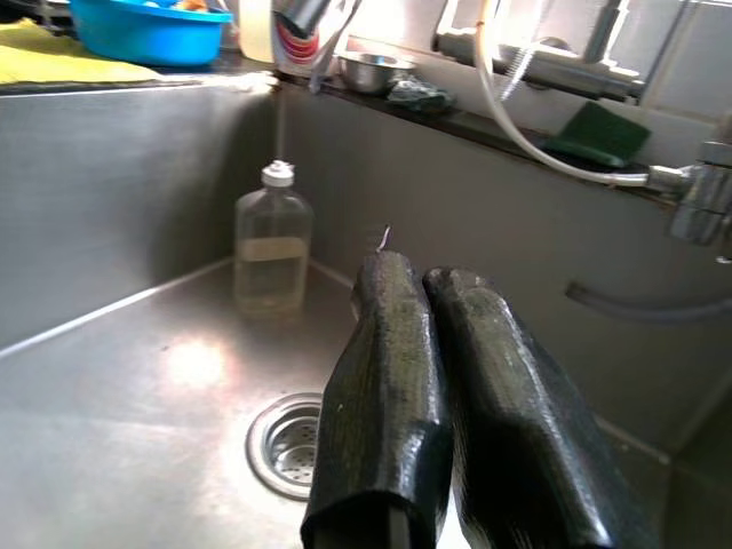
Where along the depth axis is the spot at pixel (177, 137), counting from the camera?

roughly 46.7 cm

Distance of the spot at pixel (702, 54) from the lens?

roughly 35.3 cm

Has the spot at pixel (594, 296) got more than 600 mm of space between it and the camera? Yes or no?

no

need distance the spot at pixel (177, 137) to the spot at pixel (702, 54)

roughly 46.5 cm

